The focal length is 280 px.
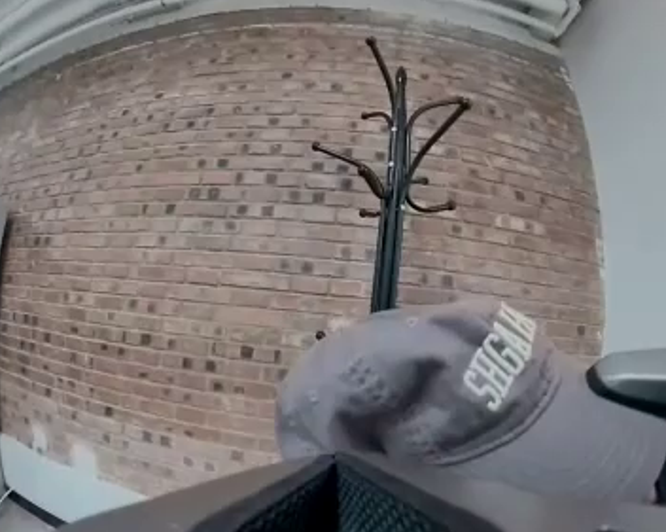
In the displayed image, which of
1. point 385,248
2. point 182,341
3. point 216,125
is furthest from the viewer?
point 216,125

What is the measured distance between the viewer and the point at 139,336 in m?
0.91

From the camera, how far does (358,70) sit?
45.26 inches

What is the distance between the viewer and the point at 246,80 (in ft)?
3.74

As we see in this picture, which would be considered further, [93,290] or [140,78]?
[140,78]

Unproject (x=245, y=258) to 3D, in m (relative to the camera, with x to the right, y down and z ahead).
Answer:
(-0.304, -0.030, 0.973)

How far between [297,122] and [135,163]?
2.278 feet

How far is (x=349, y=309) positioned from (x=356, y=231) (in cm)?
27.0

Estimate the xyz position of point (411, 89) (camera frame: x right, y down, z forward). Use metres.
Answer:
(0.326, -0.757, 1.129)

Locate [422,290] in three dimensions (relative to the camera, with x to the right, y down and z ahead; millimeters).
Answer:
(308, 80, 951)

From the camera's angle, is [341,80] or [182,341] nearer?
[182,341]

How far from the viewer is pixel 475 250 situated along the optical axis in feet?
3.22

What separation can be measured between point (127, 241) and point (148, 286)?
0.705 ft

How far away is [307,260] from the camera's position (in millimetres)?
972

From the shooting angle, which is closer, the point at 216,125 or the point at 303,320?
the point at 303,320

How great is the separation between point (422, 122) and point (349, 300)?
30.64 inches

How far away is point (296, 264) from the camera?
0.97 meters

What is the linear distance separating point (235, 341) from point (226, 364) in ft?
0.28

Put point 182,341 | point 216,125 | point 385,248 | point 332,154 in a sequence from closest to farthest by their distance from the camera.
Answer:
point 385,248 → point 332,154 → point 182,341 → point 216,125

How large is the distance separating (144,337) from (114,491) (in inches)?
26.56

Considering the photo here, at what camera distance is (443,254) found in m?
0.98

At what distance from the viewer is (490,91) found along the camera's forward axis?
1140 millimetres

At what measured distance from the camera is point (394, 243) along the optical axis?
65.2cm
